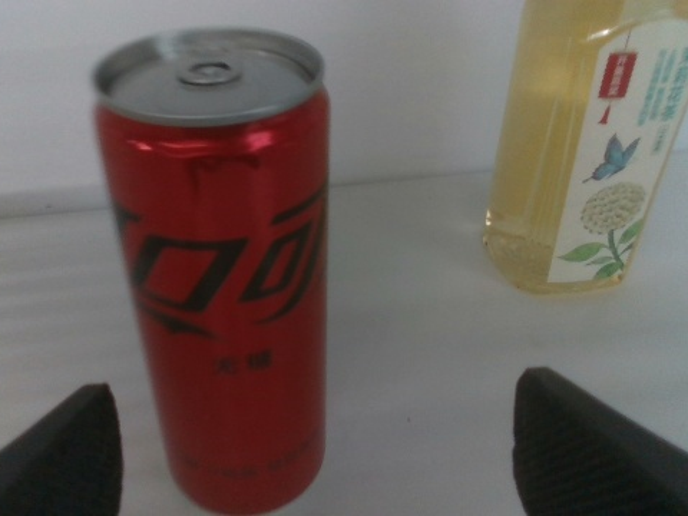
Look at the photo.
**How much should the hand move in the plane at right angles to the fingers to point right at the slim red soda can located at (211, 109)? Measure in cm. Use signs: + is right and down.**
(-2.2, -5.2)

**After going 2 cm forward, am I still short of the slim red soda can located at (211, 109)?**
Yes

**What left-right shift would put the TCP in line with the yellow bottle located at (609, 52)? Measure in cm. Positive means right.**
+10.6

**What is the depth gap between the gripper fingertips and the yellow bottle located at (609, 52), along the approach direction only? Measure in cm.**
14.1

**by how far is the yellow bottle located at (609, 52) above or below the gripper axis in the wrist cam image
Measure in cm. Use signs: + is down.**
-5.7

